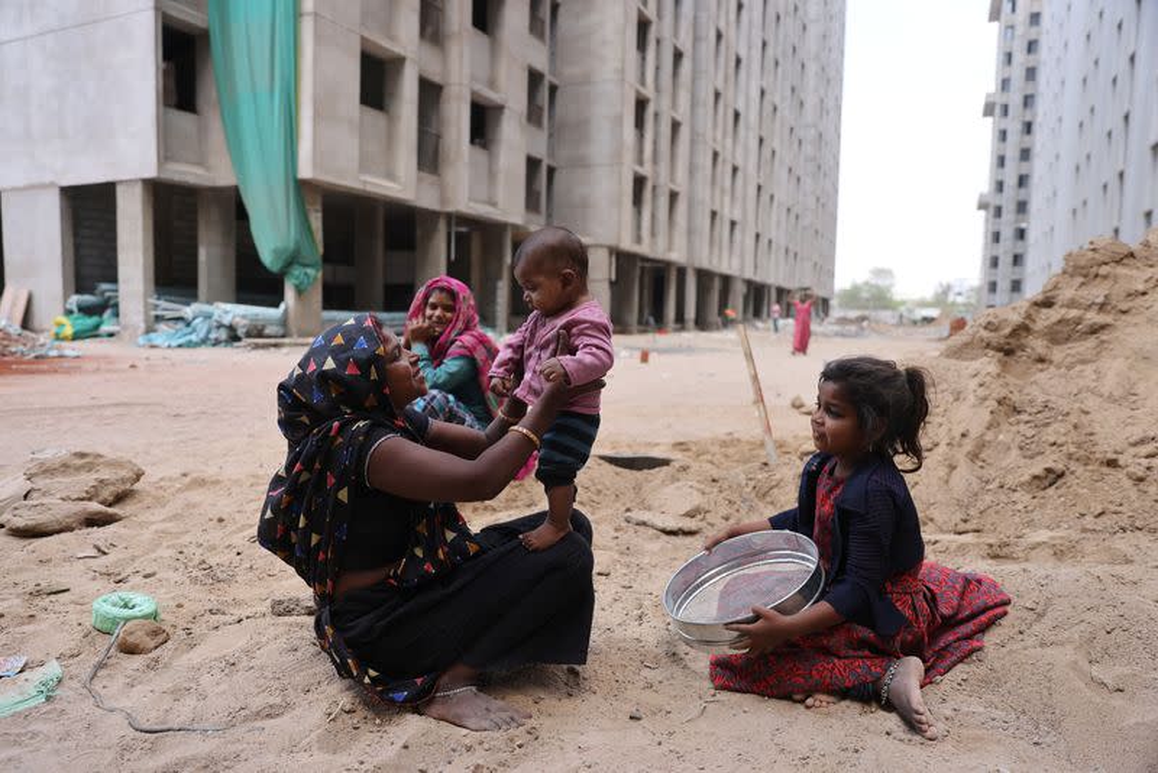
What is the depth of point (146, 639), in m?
2.52
